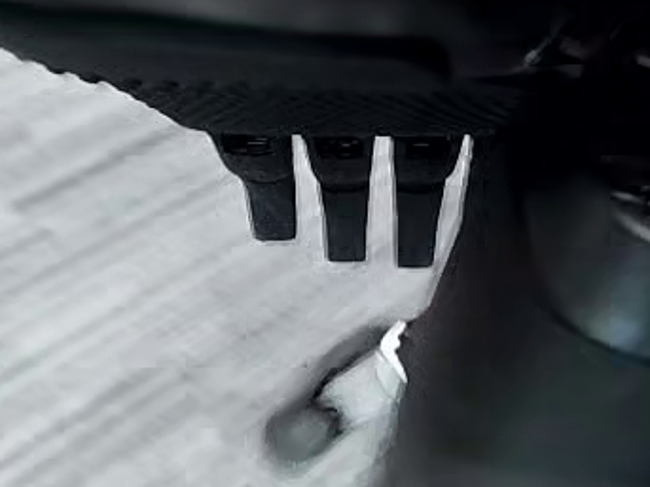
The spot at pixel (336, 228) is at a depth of 200 millimeters.
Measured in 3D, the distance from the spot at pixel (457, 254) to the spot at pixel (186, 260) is 544 millimeters.
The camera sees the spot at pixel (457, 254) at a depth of 79 millimeters.
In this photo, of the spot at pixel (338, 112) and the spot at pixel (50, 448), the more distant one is the spot at pixel (50, 448).
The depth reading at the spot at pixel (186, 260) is 600 millimeters.
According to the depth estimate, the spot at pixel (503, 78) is 61 millimeters from the camera.
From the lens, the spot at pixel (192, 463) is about 569 millimeters away.
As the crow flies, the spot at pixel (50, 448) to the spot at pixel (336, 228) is 475 millimeters.
